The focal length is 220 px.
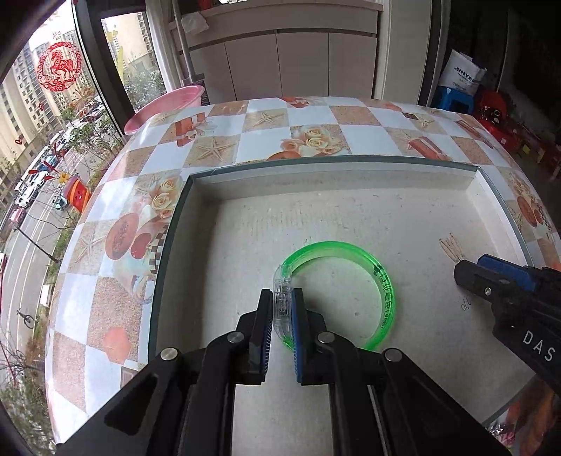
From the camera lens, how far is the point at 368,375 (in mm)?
60

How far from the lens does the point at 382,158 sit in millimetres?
160

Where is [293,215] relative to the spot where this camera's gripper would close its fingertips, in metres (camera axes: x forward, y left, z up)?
(0.041, -0.009, 0.054)

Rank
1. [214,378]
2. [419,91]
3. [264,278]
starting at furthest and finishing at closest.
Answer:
1. [419,91]
2. [264,278]
3. [214,378]

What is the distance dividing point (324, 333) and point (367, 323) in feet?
0.184

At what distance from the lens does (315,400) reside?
10.0 centimetres

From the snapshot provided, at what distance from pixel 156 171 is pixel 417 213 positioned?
28.1cm

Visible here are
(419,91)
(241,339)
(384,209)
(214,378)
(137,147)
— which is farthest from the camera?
(419,91)

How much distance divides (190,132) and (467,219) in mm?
360

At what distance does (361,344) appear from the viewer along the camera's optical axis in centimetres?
11.4

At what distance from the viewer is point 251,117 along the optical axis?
278 mm

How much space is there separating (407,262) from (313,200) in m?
0.091

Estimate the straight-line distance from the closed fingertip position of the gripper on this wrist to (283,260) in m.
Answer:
0.029

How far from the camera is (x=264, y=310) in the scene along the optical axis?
9.5cm

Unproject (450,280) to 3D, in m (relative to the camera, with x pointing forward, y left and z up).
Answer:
(0.127, -0.128, -0.031)

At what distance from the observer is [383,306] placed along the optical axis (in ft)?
0.408

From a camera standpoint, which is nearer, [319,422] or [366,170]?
[319,422]

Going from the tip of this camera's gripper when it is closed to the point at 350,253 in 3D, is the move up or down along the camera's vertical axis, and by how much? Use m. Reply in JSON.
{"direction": "up", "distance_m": 0.026}

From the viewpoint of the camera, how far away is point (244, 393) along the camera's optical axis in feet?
0.346

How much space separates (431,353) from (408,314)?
0.111ft

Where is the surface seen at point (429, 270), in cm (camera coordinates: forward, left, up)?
(13.4, -10.9, -2.3)

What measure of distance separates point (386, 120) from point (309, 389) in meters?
0.333

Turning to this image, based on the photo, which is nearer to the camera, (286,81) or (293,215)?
(293,215)

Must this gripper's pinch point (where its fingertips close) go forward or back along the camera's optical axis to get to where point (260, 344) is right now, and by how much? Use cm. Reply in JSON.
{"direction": "back", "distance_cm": 5.7}

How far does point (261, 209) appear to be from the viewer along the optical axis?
0.177m

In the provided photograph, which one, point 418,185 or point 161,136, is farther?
point 161,136

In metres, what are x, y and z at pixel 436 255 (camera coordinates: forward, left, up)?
(0.139, -0.121, -0.013)
